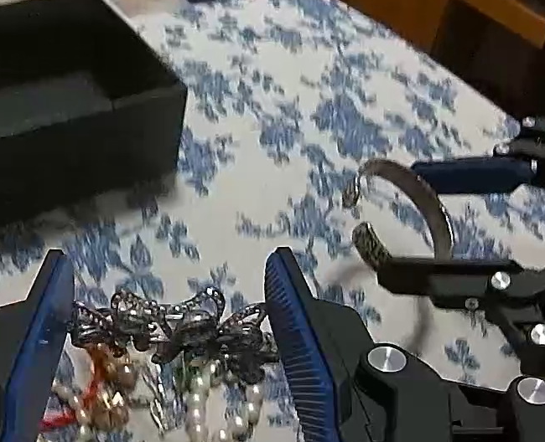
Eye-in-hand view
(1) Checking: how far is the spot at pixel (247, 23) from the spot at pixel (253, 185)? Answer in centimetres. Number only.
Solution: 20.0
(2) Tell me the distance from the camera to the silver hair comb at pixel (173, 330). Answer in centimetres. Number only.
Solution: 14.1
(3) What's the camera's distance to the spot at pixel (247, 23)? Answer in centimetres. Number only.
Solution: 41.7
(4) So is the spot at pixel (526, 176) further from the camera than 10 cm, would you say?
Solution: yes
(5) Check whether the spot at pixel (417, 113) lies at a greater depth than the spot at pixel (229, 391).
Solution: yes
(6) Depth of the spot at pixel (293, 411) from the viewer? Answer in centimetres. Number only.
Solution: 20.2
